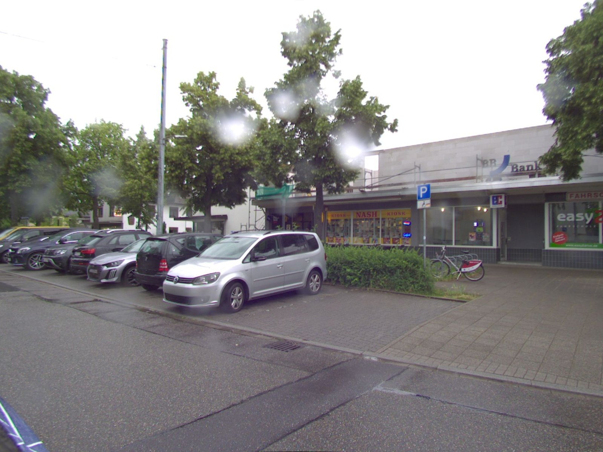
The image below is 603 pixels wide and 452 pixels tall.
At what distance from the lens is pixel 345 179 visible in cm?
1589

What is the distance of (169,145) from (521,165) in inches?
691

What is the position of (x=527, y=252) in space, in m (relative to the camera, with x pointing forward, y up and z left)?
(18.82, -1.27, -11.30)

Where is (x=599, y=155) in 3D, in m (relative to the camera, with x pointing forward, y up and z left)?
(14.94, 2.74, -11.85)

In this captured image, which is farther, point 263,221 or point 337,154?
point 263,221

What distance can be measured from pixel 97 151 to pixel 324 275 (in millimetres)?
31036

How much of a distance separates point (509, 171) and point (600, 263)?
17.2 ft

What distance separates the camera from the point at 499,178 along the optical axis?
17026mm

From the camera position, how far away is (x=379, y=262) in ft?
34.3

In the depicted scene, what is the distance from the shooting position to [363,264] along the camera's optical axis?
34.8ft

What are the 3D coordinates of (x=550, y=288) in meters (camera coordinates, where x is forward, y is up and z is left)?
(10.44, -1.69, -6.90)

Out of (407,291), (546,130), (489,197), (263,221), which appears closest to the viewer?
(407,291)

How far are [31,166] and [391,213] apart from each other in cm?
2455

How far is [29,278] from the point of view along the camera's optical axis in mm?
13667

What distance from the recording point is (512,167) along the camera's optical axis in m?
17.7

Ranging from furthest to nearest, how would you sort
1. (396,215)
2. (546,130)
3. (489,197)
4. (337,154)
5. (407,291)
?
(396,215)
(489,197)
(546,130)
(337,154)
(407,291)

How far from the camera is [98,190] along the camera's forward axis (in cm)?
3511

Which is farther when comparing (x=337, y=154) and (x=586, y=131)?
(x=337, y=154)

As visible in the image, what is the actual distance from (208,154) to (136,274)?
49.2 feet

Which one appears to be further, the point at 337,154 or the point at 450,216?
the point at 450,216

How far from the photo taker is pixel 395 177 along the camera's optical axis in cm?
2148

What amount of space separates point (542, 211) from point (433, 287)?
12270 mm

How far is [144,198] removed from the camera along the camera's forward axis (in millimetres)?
28609
